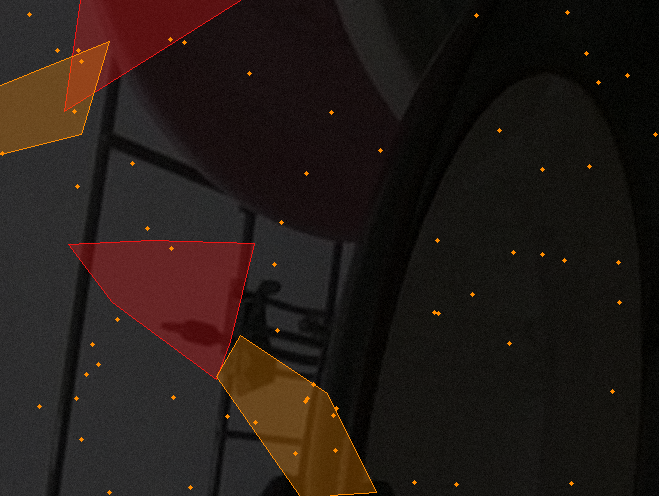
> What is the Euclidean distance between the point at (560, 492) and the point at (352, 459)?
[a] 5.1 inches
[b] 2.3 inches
a
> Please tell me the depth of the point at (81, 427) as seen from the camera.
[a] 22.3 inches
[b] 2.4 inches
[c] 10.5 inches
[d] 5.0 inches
a
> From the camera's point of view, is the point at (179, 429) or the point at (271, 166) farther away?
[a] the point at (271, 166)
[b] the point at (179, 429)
b
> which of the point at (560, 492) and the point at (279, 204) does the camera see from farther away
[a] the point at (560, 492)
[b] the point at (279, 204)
b
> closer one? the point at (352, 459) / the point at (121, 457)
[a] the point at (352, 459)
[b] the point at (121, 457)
a
